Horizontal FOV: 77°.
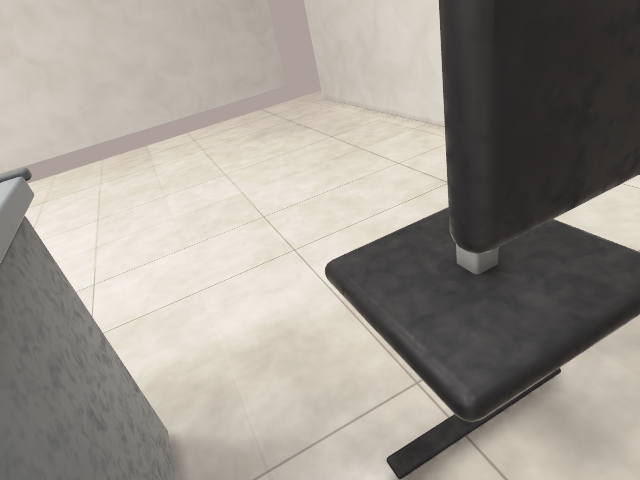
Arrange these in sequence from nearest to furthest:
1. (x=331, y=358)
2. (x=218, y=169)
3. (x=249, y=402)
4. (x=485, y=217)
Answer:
(x=485, y=217)
(x=249, y=402)
(x=331, y=358)
(x=218, y=169)

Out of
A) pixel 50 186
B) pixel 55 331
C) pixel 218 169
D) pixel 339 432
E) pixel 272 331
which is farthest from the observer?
pixel 50 186

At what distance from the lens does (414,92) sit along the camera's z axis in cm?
332.6

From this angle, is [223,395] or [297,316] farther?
[297,316]

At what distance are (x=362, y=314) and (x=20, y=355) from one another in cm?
56.5

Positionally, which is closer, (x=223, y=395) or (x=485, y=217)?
(x=485, y=217)

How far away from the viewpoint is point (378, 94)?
12.523 ft

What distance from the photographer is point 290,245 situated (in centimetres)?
209.9

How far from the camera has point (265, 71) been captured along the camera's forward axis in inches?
237.61

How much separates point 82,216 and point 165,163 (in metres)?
1.041

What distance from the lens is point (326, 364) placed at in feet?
4.497

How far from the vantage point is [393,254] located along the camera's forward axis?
0.897 metres

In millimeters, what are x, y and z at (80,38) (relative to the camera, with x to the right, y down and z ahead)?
(-2949, -2481, 4941)

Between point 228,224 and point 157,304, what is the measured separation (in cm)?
73.3

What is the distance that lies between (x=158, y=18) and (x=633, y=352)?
19.568 ft

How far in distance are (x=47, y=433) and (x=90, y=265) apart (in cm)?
205.5

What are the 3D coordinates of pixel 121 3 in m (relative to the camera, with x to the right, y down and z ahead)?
(-2.464, -2.936, 4.980)

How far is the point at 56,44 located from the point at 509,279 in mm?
5958

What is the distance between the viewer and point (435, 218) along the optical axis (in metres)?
0.990

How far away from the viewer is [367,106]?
4.082 m

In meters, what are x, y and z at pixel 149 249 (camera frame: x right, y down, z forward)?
(-1.021, 0.057, 2.402)

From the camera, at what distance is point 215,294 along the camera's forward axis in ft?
6.106

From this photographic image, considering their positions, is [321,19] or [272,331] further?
[321,19]
